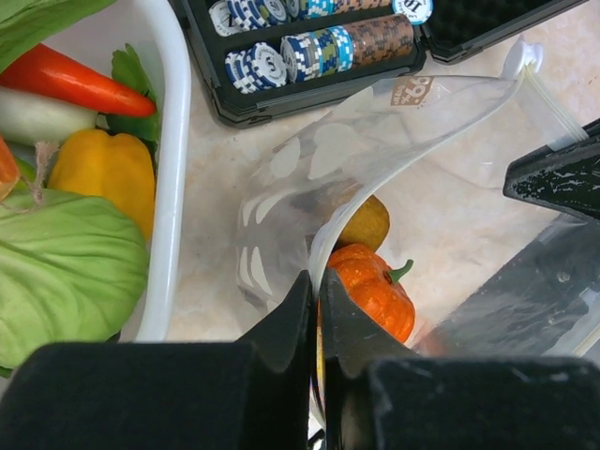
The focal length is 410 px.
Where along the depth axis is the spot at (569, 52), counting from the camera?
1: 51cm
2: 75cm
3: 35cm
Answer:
1
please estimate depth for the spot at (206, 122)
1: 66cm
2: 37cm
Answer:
2
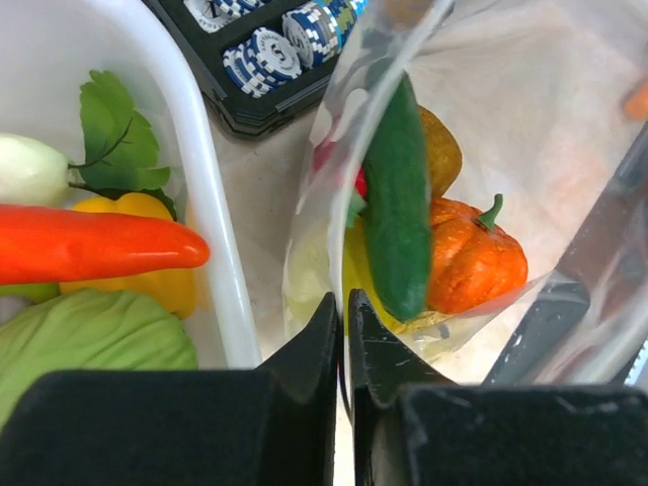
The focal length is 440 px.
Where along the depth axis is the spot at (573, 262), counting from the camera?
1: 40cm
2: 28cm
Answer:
1
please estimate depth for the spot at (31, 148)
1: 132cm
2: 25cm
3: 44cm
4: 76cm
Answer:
2
